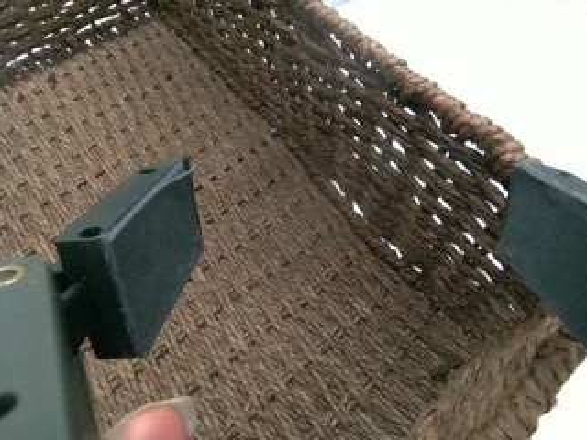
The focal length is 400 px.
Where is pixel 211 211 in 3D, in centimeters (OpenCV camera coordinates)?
(-4.9, -0.5, 25.0)

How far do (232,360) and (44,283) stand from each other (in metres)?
0.15

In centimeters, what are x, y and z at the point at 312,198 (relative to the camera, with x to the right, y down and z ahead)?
(1.3, -1.3, 25.0)

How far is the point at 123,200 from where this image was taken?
0.08 metres

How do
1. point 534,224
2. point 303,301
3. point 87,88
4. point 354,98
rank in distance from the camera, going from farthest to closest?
point 87,88, point 303,301, point 354,98, point 534,224

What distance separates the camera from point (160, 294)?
88 millimetres

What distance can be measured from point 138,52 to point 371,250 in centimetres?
24.9

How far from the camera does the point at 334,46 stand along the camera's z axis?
0.16 m

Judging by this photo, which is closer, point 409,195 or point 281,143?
point 409,195

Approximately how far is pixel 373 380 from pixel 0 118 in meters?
0.31

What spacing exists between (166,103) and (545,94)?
28.6cm

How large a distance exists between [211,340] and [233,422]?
4.1 cm

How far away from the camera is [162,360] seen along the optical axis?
0.21m

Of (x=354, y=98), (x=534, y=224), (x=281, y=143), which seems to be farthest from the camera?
(x=281, y=143)

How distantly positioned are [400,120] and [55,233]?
0.694 feet

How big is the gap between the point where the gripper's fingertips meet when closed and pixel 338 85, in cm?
8.8

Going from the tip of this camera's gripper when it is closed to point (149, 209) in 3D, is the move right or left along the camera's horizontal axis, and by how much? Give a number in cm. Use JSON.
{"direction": "left", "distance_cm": 4.3}

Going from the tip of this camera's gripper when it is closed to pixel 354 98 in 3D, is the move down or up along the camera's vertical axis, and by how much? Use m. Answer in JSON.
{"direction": "up", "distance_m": 0.048}

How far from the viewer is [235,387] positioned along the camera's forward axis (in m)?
0.20

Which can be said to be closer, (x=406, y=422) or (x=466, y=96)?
(x=406, y=422)

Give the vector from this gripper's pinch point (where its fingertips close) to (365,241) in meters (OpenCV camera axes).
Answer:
(0.028, 0.017, 0.124)

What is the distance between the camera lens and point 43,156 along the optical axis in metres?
0.28

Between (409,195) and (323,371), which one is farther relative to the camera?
(323,371)

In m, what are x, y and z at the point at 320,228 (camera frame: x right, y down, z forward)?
(0.016, 0.005, 0.239)

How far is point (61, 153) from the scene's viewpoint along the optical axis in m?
0.28

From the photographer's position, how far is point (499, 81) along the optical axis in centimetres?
29.7

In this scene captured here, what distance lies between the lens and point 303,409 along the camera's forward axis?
18.9 centimetres
